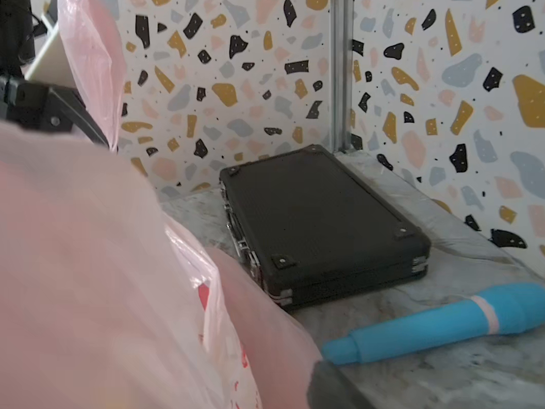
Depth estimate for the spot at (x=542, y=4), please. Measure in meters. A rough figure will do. 0.44m
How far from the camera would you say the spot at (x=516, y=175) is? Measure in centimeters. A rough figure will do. 53cm
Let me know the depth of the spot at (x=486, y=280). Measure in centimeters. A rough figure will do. 51cm
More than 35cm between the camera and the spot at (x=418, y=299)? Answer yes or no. Yes
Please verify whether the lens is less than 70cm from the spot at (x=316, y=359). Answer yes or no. Yes
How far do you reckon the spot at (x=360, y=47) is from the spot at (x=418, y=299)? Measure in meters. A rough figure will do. 0.46m
